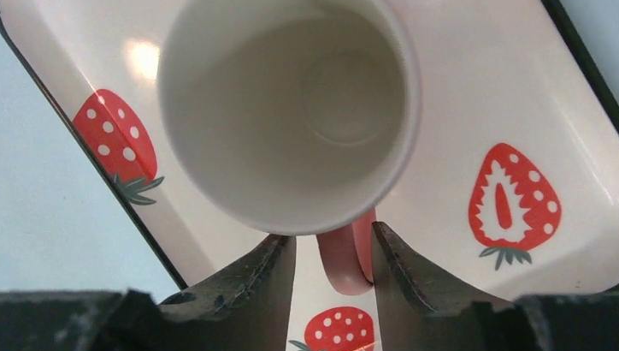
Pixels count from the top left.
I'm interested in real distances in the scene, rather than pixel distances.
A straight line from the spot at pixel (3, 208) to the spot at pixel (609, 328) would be 38.7 centimetres long.
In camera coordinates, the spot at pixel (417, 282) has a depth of 8.1 centimetres.
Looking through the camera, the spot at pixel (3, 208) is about 30.7 centimetres away.
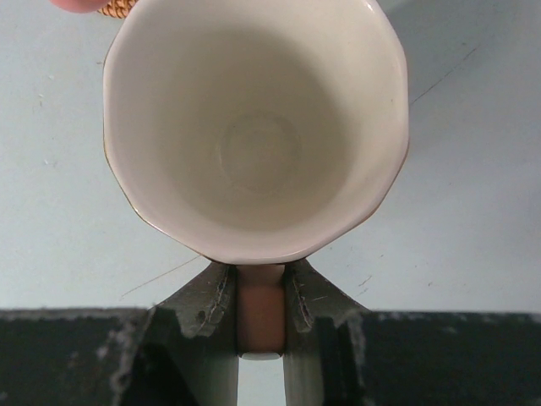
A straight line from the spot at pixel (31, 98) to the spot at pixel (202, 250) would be 20.6 centimetres long.
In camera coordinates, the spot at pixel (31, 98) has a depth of 22.8 centimetres.
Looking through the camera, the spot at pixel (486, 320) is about 3.5 centimetres away.
